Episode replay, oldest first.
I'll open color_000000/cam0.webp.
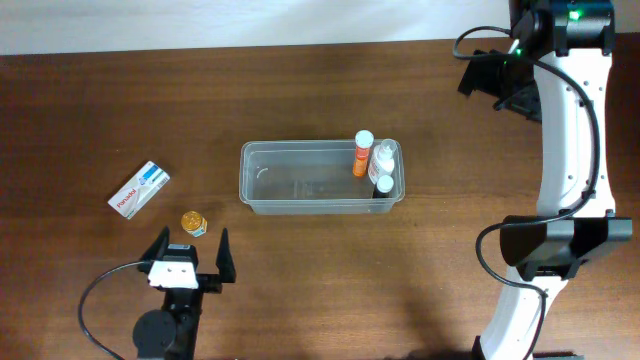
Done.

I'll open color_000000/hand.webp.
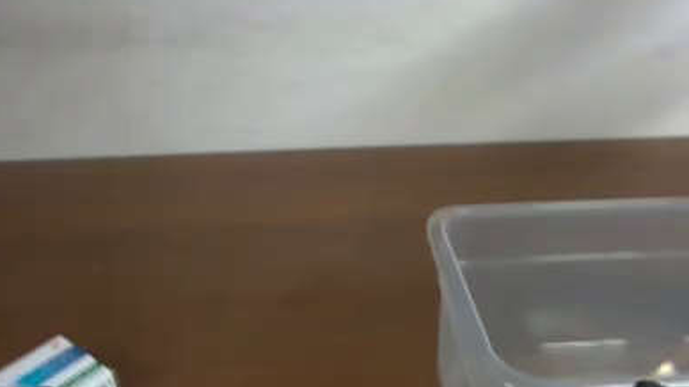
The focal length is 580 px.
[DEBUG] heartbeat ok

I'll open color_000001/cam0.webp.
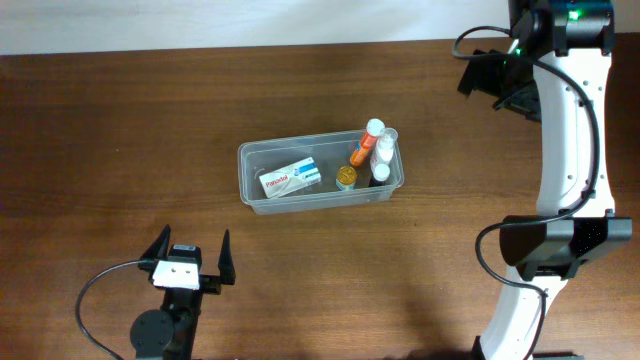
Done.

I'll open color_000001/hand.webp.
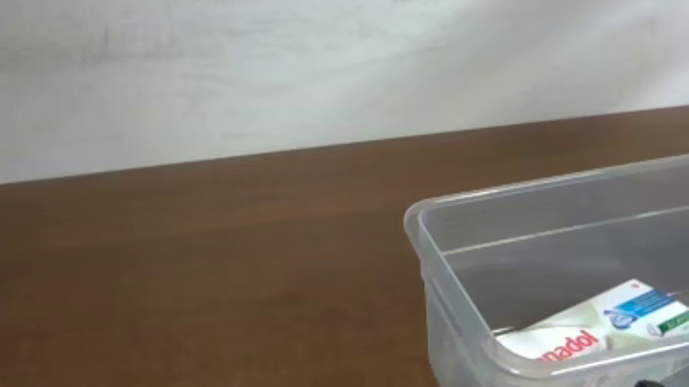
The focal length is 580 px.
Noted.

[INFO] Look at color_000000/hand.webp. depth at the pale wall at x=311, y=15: 22 inches
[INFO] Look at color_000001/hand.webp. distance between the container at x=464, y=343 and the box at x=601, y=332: 5 inches
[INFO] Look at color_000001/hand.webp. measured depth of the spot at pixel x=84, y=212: 21 inches
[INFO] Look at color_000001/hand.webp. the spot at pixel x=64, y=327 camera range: 15 inches
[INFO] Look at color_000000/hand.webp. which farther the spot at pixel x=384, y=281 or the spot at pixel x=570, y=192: The spot at pixel x=570, y=192
